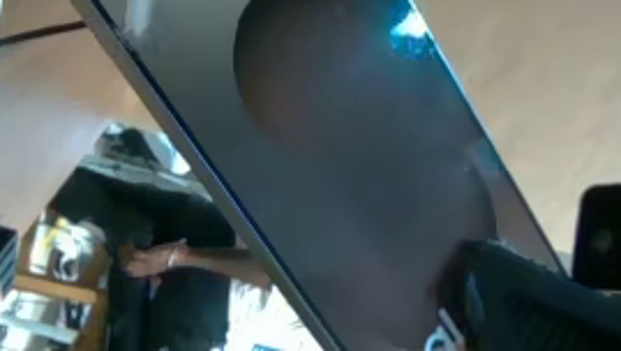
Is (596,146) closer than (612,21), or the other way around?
(612,21)

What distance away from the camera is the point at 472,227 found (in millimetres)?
216

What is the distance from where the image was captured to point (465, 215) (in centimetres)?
21.4

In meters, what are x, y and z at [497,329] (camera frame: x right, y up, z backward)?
(0.052, -0.043, -0.210)

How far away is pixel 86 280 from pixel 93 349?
0.703ft

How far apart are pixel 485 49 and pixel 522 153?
146 mm

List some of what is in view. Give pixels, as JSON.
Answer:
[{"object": "dark brownish-grey slab phone", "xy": [296, 123]}]

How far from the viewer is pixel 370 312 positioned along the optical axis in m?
0.197

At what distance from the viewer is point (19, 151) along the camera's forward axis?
0.664 m

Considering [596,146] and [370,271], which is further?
[596,146]

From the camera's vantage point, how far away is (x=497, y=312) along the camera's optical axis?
0.210 m

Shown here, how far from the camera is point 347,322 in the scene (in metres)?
0.194

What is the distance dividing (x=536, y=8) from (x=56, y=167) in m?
0.559

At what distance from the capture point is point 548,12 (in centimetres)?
84.8

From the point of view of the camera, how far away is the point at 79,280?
90.76 inches

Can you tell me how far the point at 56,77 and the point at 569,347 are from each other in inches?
23.60

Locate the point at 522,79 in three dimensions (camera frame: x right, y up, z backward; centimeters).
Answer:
(25.5, 11.5, -89.2)
